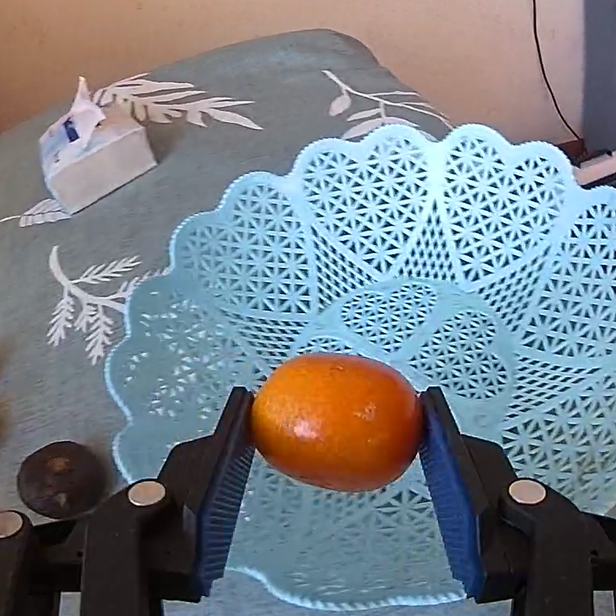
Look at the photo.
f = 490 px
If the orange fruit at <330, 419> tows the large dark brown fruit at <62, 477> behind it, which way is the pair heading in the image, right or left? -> right
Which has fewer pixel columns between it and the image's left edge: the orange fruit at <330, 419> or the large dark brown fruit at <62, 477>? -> the large dark brown fruit
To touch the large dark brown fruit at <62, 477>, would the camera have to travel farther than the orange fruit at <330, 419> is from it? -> yes
